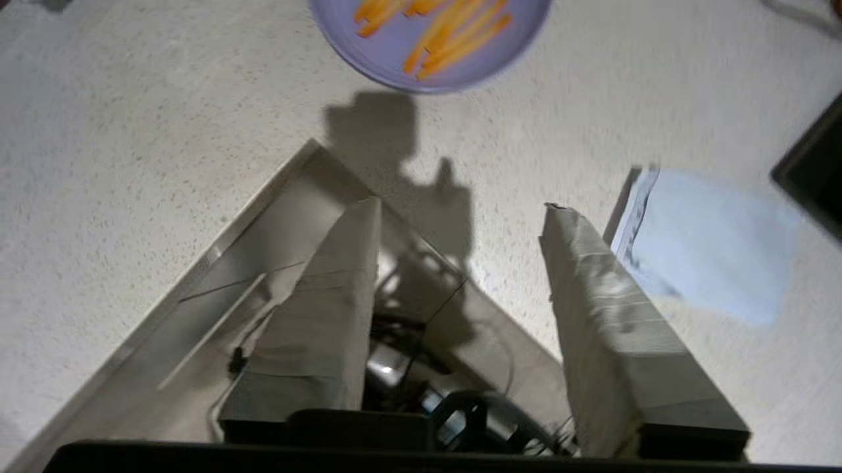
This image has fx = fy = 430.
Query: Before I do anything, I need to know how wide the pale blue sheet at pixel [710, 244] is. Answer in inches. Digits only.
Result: 4.4
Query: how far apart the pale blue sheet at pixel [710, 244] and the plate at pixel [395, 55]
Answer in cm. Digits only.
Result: 31.7
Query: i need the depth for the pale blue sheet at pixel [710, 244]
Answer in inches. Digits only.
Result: 14.5
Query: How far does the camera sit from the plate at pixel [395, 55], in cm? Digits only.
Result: 34.7
